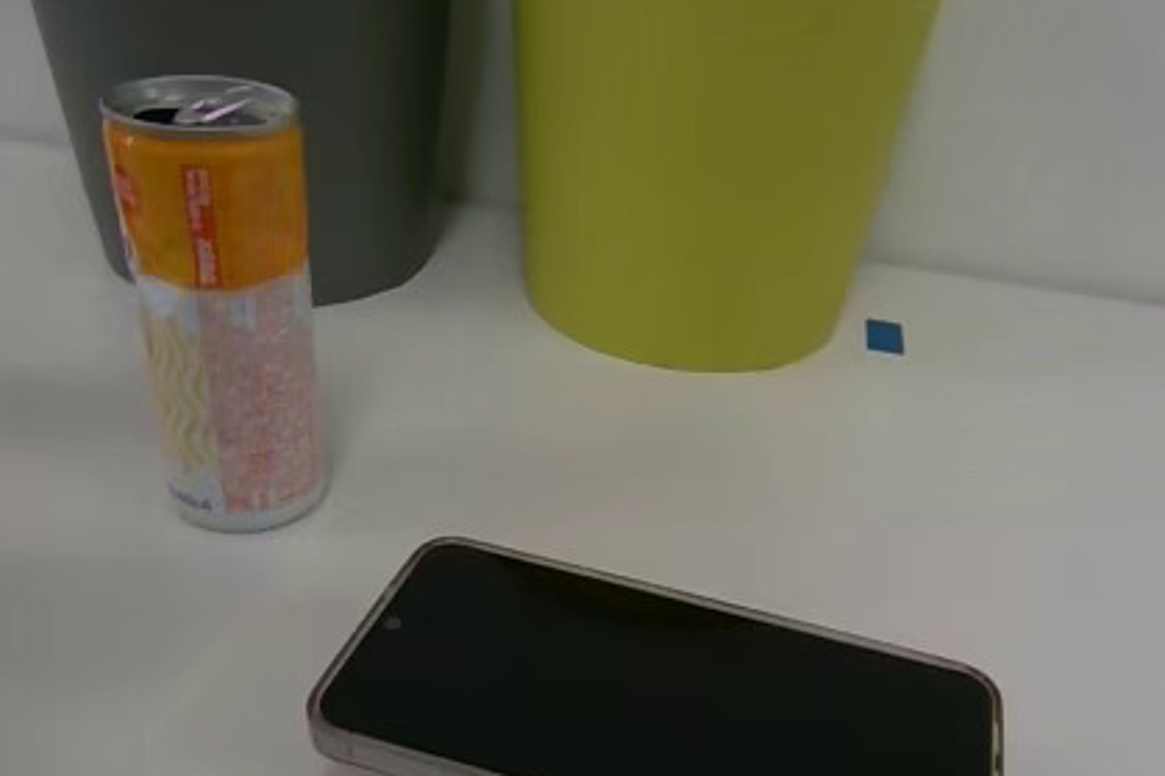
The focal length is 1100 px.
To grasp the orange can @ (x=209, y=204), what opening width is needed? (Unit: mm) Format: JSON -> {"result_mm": 48}
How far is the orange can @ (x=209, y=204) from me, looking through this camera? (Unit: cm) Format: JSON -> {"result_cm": 29.6}
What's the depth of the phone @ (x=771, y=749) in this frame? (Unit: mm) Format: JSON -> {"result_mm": 261}
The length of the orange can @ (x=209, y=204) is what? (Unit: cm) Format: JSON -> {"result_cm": 13.9}
